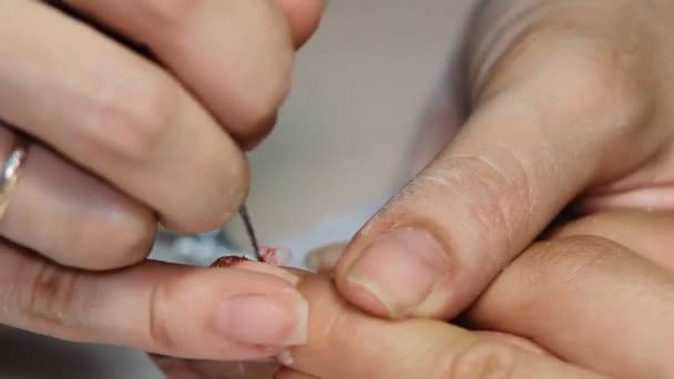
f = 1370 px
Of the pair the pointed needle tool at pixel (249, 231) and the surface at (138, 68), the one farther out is the pointed needle tool at pixel (249, 231).
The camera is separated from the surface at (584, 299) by 22 cm.
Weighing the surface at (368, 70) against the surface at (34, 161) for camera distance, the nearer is the surface at (34, 161).
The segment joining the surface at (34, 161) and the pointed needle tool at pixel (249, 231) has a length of 6 cm.
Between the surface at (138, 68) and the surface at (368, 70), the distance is 16 cm.
